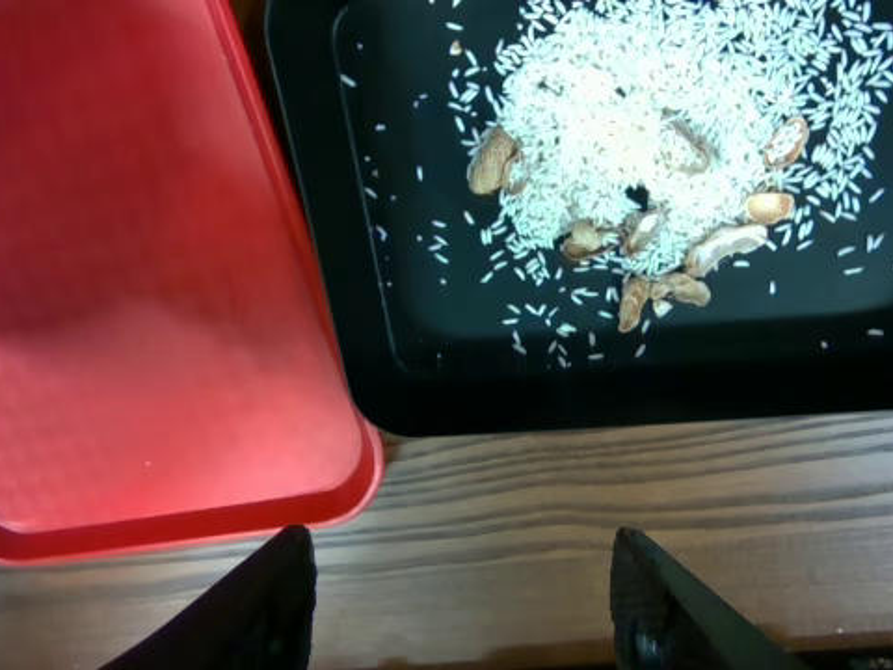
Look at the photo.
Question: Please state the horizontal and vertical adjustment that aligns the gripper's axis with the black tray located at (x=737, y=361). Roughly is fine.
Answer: 12 cm right and 5 cm down.

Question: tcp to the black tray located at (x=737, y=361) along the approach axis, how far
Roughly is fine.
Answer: 16 cm.

